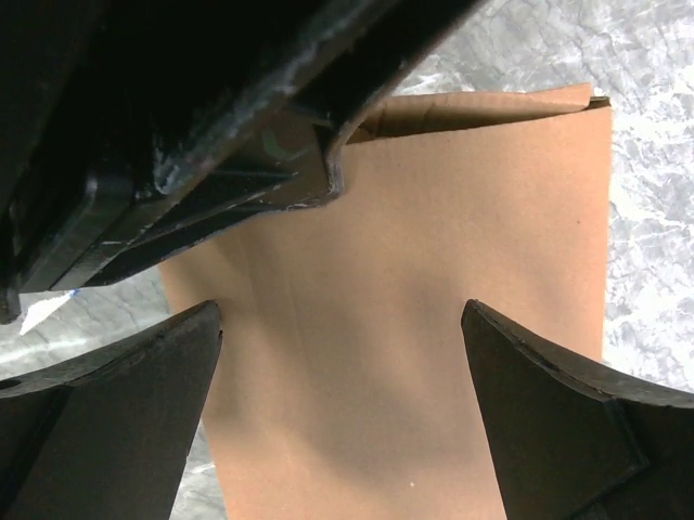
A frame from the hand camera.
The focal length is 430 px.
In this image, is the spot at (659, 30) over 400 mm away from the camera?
No.

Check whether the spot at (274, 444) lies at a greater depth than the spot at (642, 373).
No.

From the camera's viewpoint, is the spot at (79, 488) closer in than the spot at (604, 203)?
Yes.

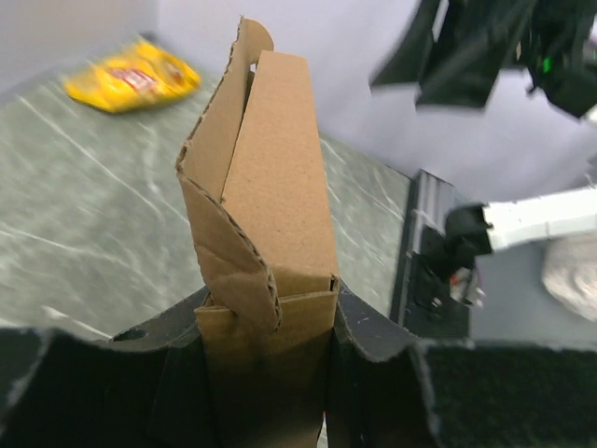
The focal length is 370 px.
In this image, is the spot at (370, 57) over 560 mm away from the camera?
Yes.

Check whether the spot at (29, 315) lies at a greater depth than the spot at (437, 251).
No.

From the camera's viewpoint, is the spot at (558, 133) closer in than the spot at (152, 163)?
No.

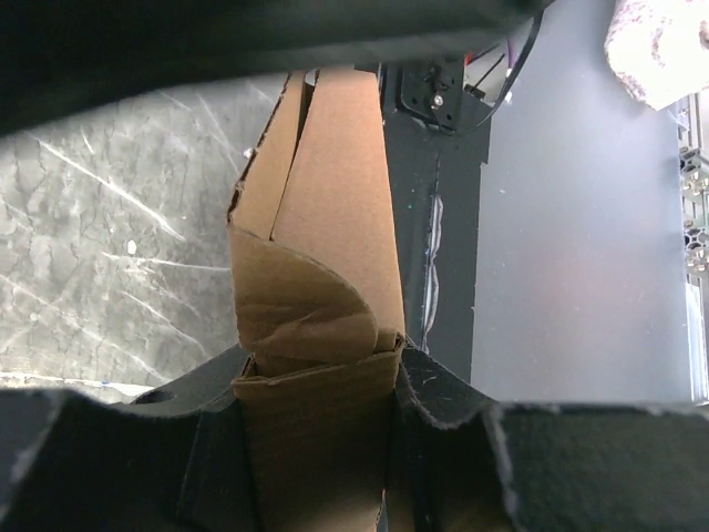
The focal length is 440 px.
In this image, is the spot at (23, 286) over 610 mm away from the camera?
No.

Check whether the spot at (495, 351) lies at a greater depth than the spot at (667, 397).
No.

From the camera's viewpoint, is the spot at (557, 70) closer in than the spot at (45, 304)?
No.

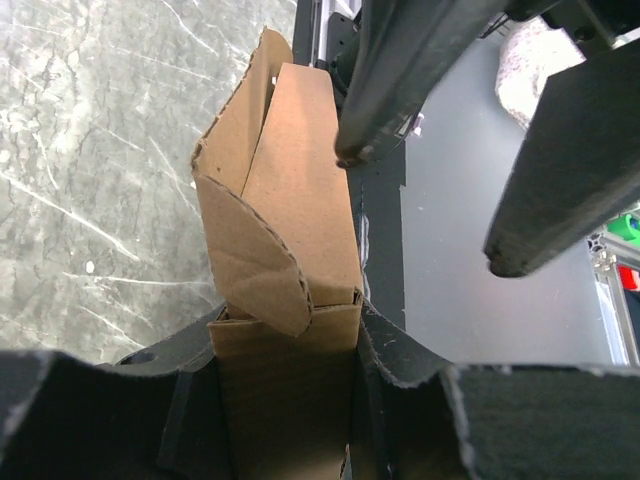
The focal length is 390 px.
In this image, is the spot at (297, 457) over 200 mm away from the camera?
No.

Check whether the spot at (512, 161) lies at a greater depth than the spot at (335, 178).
Yes.

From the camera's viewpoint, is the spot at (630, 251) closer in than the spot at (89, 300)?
No.

